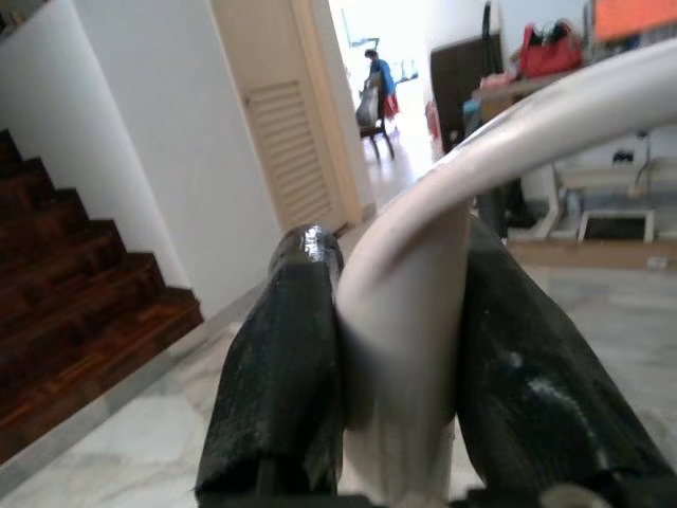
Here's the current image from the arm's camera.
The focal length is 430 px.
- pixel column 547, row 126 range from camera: 6.9 cm.
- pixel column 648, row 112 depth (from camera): 6.2 cm.
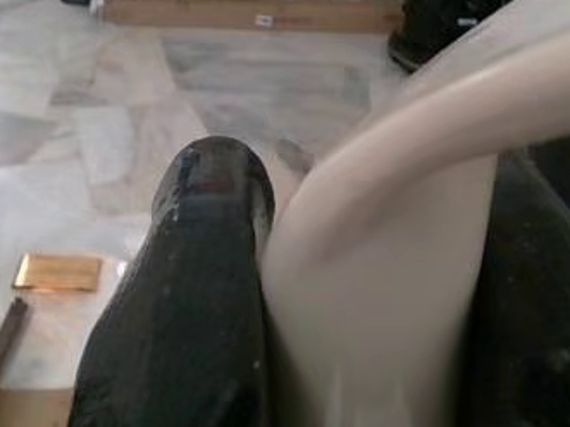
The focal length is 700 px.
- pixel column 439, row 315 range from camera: 6.5 cm.
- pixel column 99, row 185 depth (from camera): 142.3 cm.
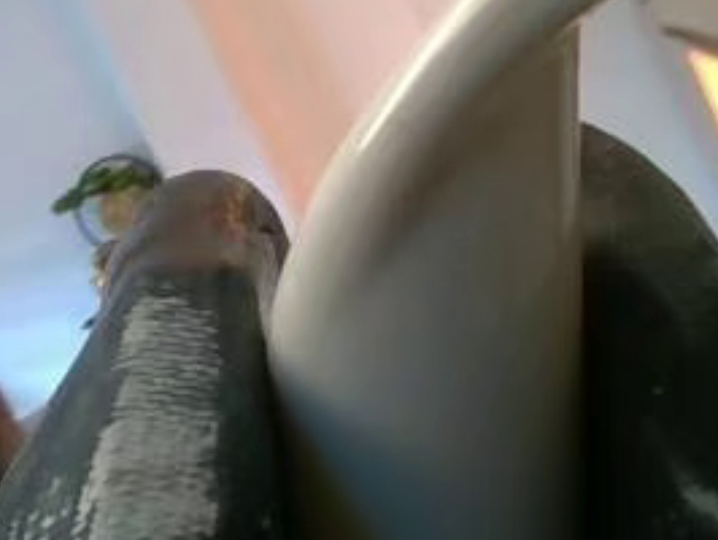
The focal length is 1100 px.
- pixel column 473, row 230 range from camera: 6.0 cm.
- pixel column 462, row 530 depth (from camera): 6.6 cm.
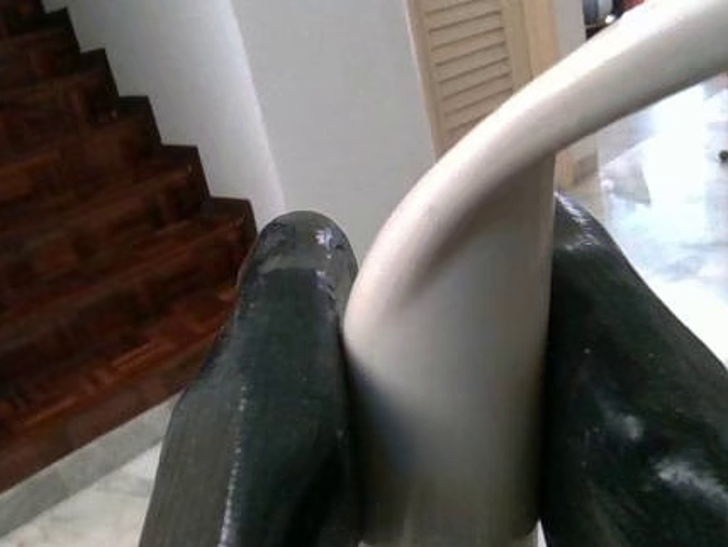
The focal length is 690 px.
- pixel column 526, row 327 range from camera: 6.3 cm.
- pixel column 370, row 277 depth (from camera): 6.4 cm.
